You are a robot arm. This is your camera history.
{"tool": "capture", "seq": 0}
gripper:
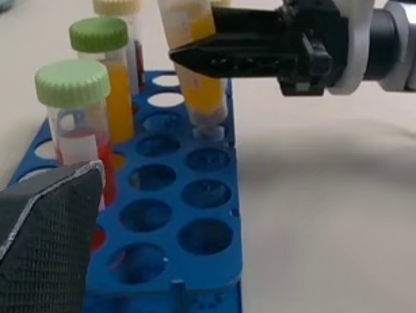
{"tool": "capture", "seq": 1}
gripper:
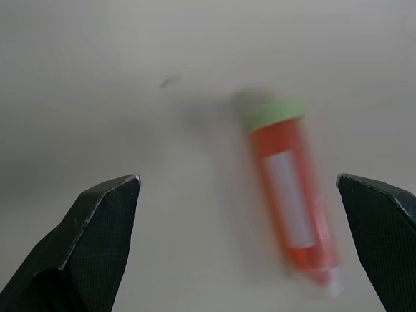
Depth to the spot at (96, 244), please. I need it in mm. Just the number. 67
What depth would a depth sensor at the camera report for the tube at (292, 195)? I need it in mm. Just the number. 168
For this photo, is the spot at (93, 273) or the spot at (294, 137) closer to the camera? spot at (93, 273)
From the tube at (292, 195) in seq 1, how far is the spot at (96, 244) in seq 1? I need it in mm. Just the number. 127
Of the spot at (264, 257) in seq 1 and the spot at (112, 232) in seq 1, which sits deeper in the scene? spot at (264, 257) in seq 1
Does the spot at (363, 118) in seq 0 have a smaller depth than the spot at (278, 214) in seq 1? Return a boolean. false
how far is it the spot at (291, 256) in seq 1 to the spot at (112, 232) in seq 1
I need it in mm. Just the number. 130
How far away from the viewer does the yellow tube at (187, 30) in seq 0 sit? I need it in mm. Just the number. 305
